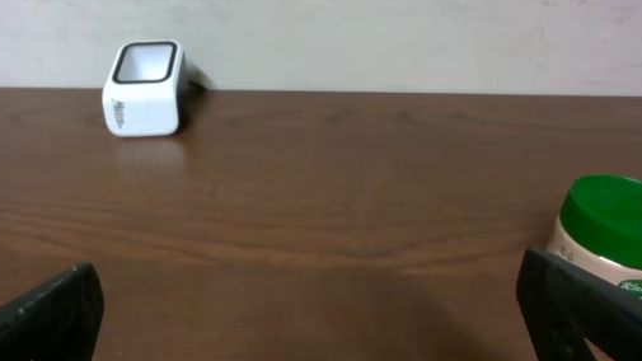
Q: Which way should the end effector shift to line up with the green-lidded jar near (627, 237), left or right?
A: right
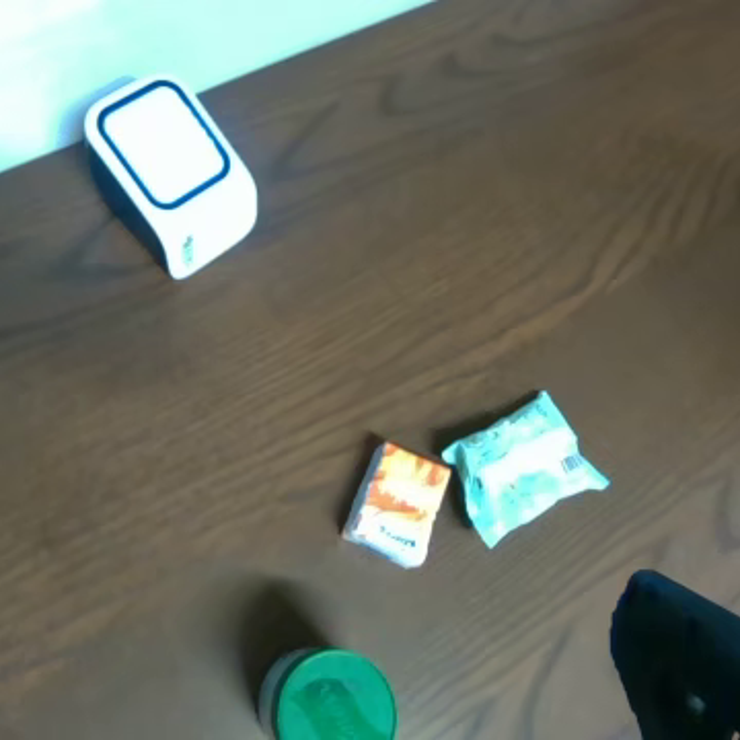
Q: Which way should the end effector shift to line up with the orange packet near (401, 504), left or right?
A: right
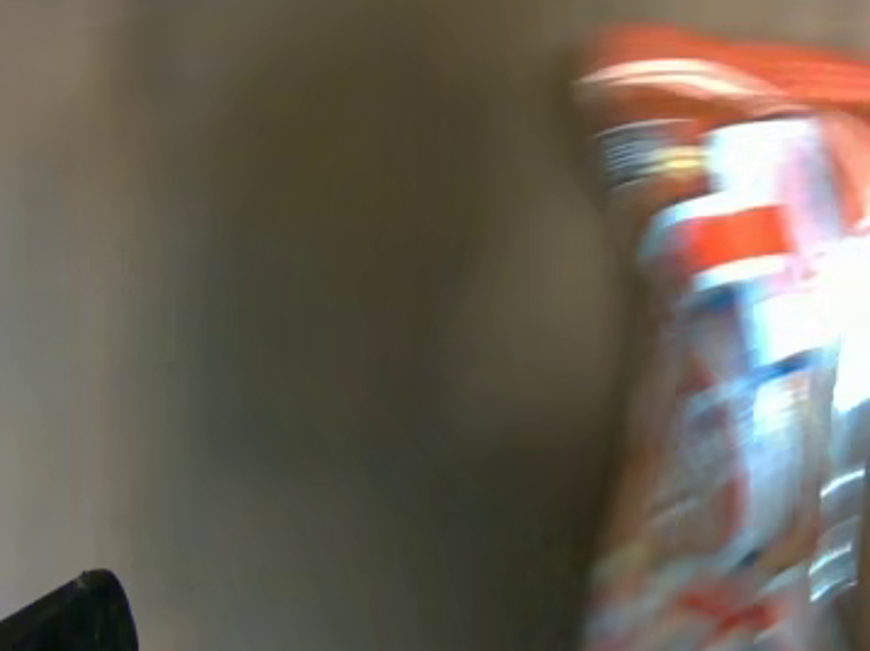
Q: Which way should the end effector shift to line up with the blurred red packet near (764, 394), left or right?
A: right
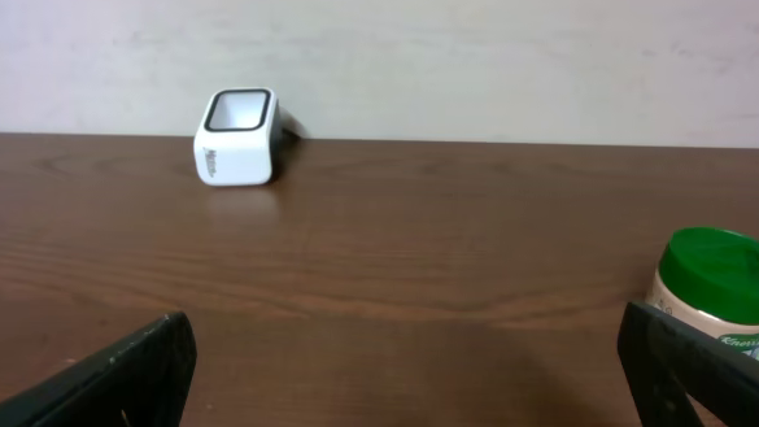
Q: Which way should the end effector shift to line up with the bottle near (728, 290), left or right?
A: right
